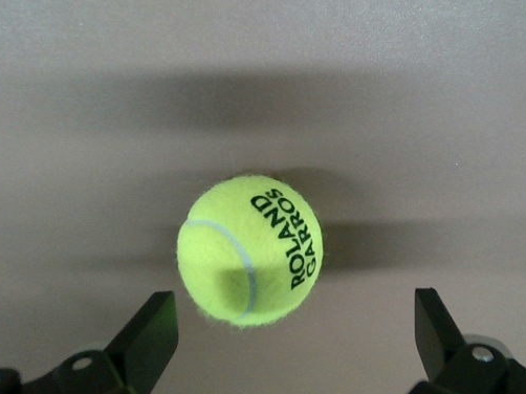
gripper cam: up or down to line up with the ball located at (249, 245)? Up.
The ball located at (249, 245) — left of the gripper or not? Yes.
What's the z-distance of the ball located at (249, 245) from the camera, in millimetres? ~164mm.
